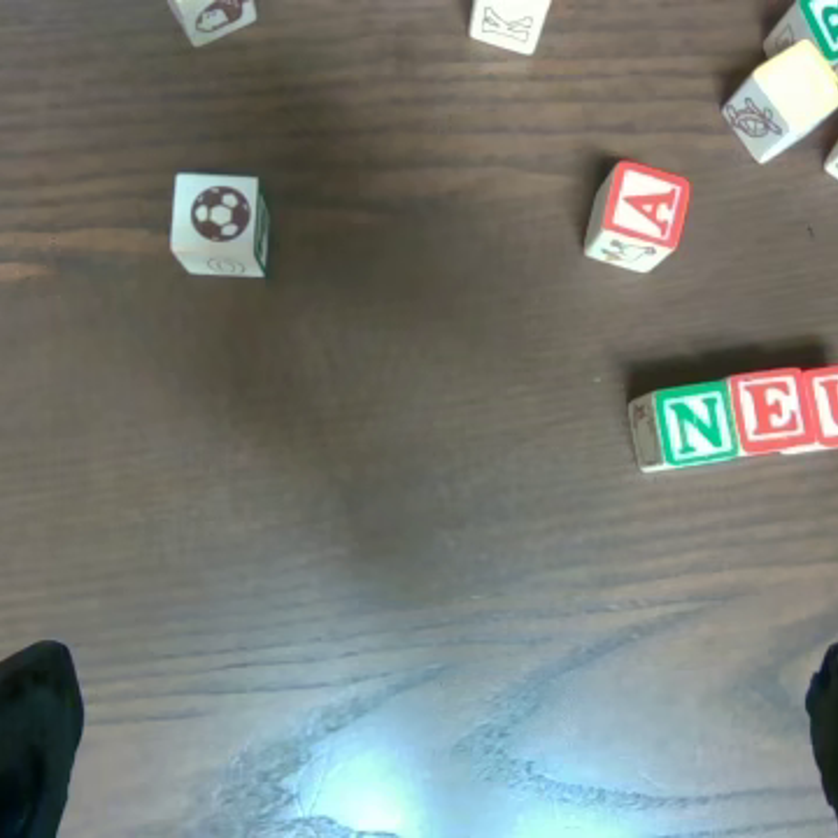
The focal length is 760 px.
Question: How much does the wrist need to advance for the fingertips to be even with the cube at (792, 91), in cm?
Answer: 25.5 cm

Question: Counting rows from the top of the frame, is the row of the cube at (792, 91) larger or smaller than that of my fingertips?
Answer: smaller

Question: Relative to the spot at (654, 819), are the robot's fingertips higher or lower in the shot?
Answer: higher

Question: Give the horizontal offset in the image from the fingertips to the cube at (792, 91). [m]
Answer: right 0.141 m

